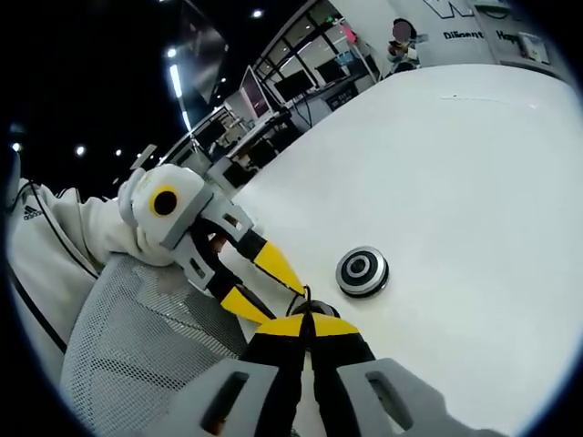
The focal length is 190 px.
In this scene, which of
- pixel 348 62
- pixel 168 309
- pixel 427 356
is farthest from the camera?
pixel 348 62

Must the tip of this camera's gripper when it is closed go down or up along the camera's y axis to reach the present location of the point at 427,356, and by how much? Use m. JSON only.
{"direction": "down", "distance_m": 0.023}

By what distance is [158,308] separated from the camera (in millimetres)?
186

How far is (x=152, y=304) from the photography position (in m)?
0.185

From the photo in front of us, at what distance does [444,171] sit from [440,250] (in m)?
0.106

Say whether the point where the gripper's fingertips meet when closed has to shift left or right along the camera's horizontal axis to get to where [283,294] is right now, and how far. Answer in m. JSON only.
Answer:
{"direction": "left", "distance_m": 0.022}

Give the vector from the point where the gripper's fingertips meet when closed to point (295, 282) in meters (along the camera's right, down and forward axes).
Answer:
(-0.008, -0.016, 0.018)

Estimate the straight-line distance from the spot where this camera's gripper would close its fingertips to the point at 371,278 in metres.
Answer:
0.053

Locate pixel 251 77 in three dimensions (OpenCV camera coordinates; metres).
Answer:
(-0.196, -0.590, 0.599)

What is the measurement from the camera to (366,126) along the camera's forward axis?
0.379 meters

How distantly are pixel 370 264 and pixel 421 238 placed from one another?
55 mm

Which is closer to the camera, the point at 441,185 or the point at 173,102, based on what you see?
the point at 441,185

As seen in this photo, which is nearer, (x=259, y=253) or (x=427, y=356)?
(x=427, y=356)

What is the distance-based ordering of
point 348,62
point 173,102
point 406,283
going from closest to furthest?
point 406,283 < point 348,62 < point 173,102

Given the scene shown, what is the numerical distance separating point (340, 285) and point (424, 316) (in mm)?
70

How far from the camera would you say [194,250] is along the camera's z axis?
16.2cm

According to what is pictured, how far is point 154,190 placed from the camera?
0.127 metres

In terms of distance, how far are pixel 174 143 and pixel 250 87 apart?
17.907 feet

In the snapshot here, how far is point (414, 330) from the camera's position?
0.326ft

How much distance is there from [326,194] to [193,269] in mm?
204

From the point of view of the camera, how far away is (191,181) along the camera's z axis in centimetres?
15.3

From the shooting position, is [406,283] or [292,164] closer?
[406,283]

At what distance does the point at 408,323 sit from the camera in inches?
4.16

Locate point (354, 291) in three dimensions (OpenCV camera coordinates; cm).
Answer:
(4.1, 5.1, 13.4)

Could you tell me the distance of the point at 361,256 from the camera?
5.81 inches

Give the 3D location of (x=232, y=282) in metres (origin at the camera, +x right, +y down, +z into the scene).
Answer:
(-0.056, 0.049, 0.147)

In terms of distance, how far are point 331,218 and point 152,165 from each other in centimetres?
646.9
